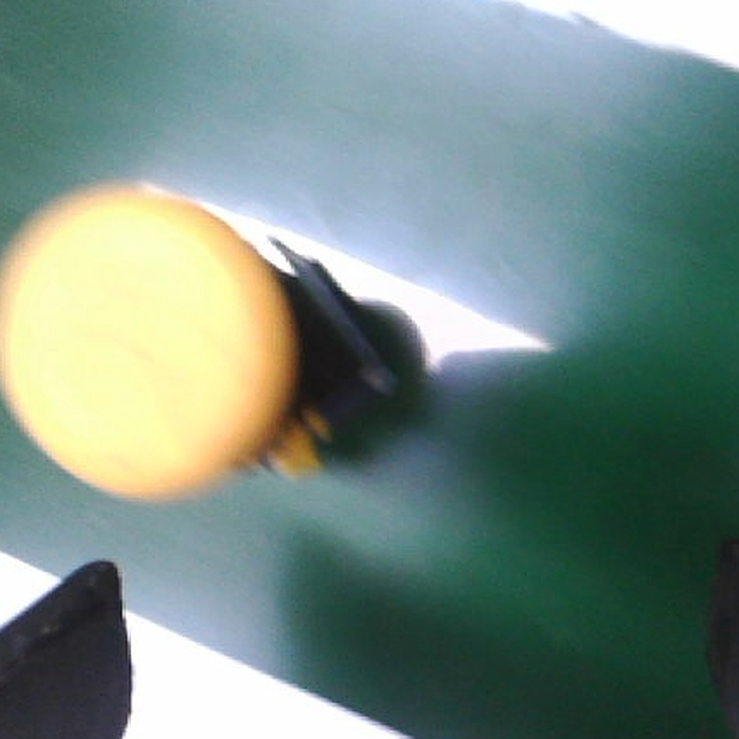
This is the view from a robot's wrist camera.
Question: I'm trying to aim at the yellow button — tell me the sideways and up/down shift.
Answer: left: 3.7 centimeters; up: 3.8 centimeters

